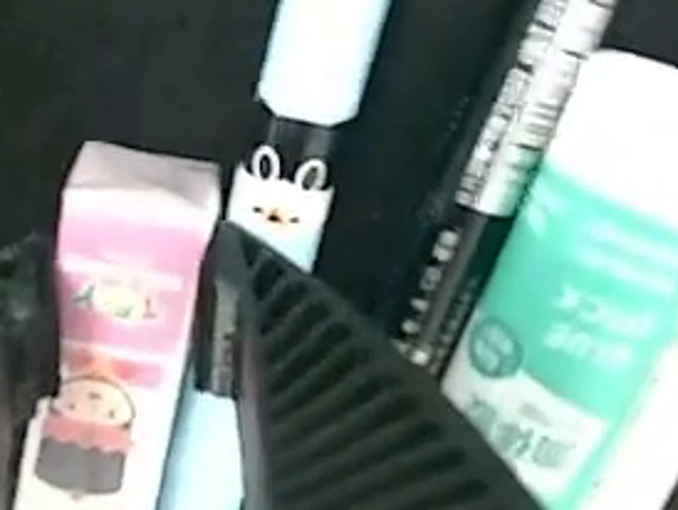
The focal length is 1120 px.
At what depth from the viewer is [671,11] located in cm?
12.8

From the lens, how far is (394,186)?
13.6cm

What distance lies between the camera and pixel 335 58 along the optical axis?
0.402 feet

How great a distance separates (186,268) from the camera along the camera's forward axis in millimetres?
126

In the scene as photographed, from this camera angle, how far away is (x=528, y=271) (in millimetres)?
129

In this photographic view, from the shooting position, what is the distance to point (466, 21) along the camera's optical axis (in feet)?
0.42

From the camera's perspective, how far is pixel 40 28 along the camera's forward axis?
0.398 feet

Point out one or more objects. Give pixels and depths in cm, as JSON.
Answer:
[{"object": "white teal-labelled tube", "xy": [592, 293], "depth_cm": 12.6}, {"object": "pink eraser block", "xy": [107, 389], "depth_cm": 13.2}]

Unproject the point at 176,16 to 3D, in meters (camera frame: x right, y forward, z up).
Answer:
(-0.018, 0.123, 0.027)

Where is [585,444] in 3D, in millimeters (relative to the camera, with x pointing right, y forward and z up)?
(27, 134, -21)

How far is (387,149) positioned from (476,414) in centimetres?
3.2

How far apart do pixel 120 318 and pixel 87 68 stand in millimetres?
29

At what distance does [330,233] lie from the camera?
0.14 meters

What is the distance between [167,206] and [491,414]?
44 millimetres
